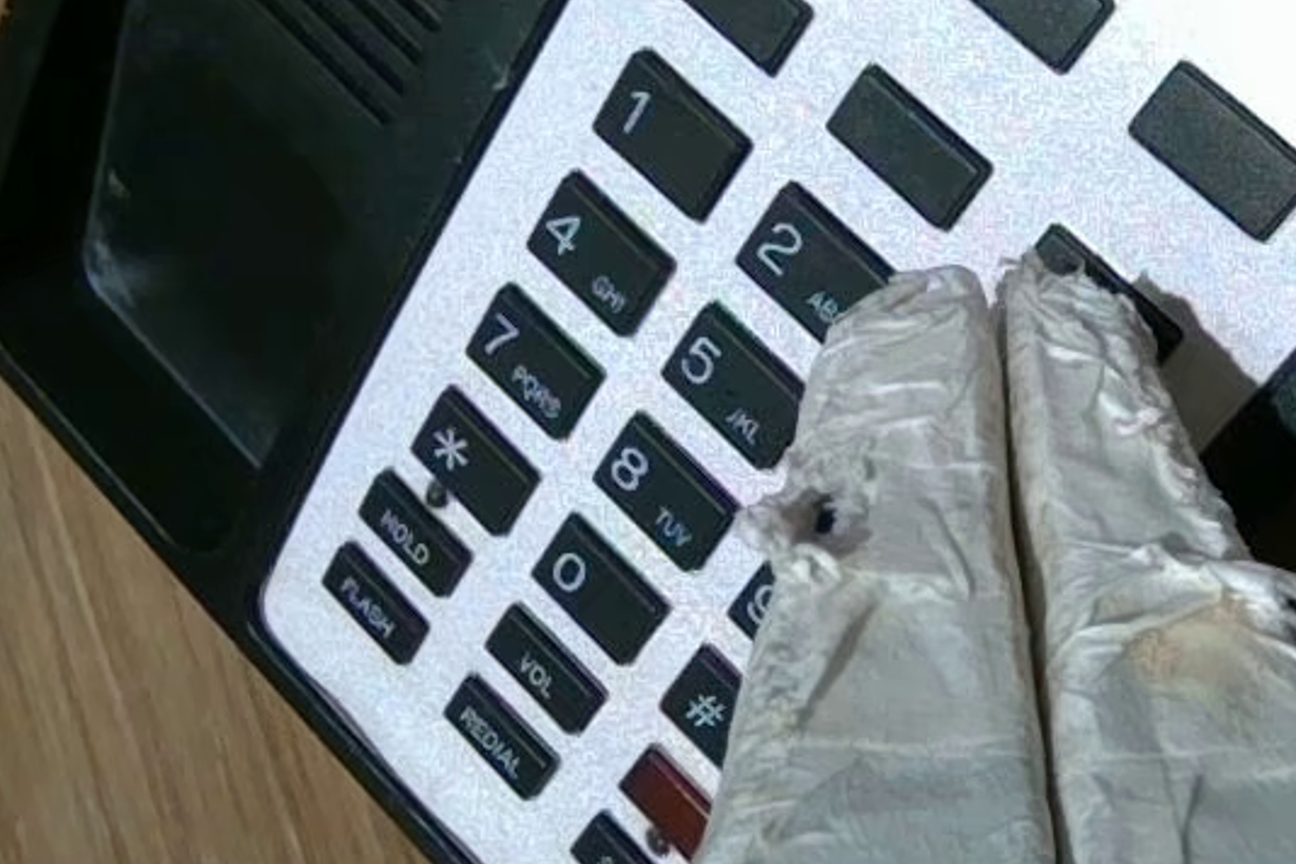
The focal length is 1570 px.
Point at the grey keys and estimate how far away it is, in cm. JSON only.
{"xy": [671, 139], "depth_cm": 15.6}
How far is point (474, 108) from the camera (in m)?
0.166
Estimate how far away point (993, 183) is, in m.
0.142
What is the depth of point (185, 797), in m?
0.250
